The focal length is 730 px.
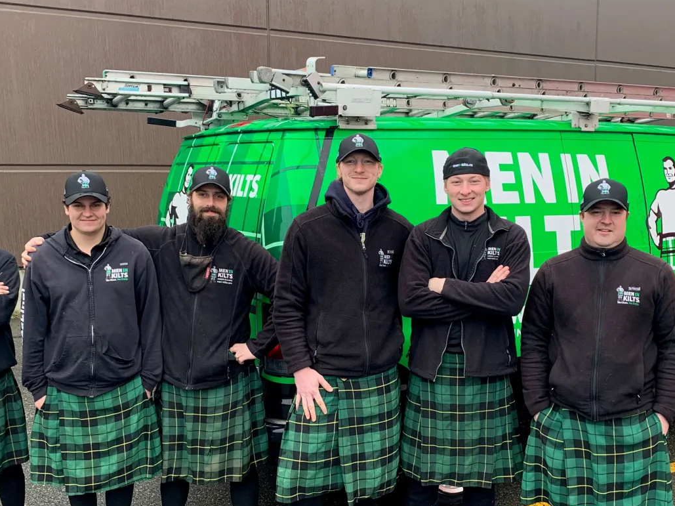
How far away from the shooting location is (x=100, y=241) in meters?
3.25

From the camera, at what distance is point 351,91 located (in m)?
3.47

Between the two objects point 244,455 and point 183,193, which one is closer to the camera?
point 244,455

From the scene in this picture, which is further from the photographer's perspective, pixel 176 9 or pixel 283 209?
pixel 176 9

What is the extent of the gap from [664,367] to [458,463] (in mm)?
925

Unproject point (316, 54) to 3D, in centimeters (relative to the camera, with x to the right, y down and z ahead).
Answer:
(-31, -296, 1116)

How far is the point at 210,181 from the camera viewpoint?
321 cm

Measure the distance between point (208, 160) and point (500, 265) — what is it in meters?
1.90

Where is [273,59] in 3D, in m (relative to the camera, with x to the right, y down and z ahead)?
(-0.92, -2.78, 10.78)

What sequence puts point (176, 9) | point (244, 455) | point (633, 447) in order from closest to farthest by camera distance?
1. point (633, 447)
2. point (244, 455)
3. point (176, 9)

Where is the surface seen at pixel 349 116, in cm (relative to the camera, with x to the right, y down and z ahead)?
(6, -64, 349)

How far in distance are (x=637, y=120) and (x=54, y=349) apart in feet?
14.6

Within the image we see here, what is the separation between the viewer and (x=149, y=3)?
10.0m

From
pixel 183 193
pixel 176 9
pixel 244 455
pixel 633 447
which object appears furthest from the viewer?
pixel 176 9

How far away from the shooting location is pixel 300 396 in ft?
9.91

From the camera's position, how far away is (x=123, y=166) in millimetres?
10174

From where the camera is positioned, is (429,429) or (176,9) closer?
(429,429)

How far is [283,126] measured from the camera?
144 inches

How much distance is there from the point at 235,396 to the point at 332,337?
2.03 ft

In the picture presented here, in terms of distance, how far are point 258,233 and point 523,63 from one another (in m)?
10.1

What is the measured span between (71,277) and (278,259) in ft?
3.04

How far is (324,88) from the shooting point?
11.5ft

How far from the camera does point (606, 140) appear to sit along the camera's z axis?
4.37 m
